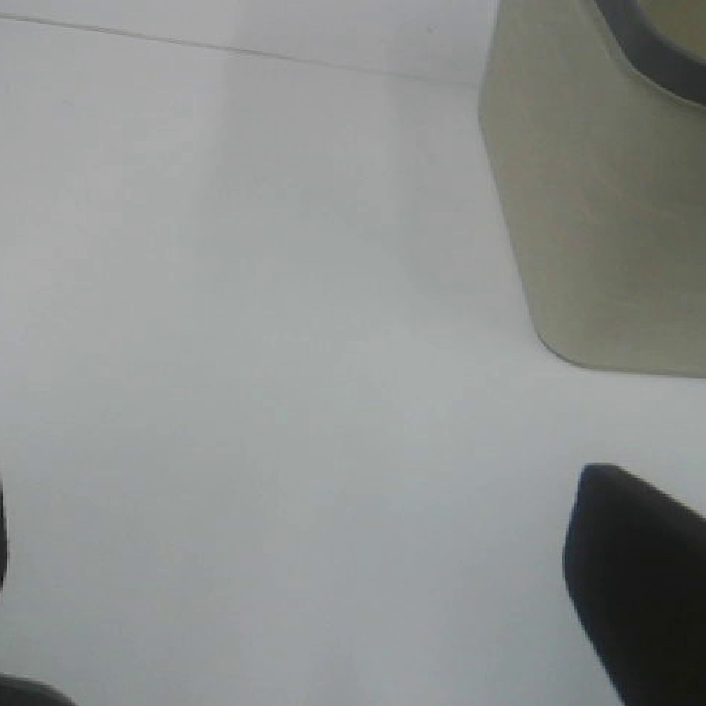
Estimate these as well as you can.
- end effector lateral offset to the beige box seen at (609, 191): right: 17.4 cm
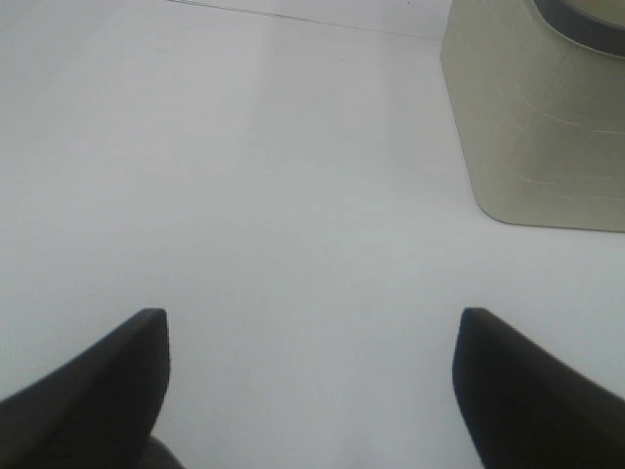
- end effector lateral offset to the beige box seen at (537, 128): right: 17.9 cm
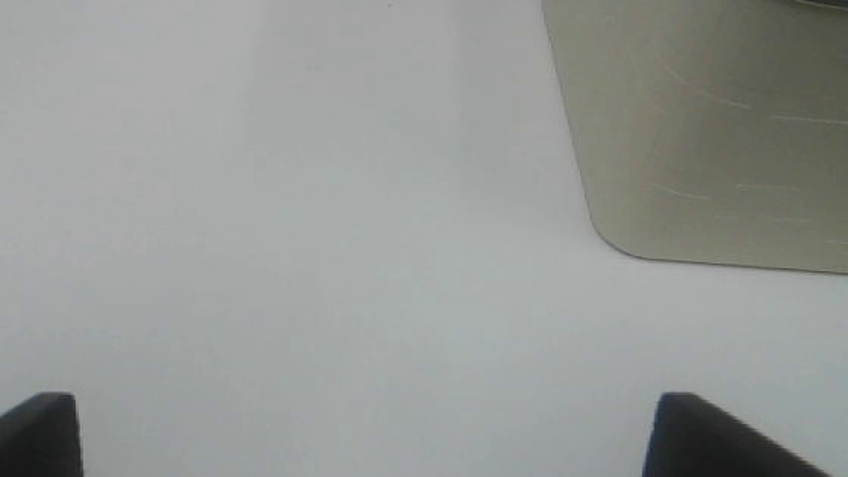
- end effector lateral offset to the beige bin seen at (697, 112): right: 17.2 cm
